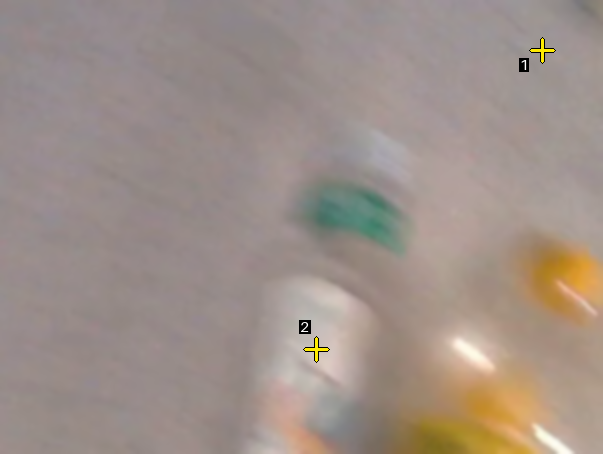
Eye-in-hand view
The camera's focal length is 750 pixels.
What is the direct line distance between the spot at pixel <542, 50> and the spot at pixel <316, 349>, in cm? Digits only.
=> 19.3
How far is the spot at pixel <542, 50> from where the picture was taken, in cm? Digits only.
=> 37.4
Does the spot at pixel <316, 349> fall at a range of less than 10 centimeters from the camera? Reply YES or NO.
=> NO
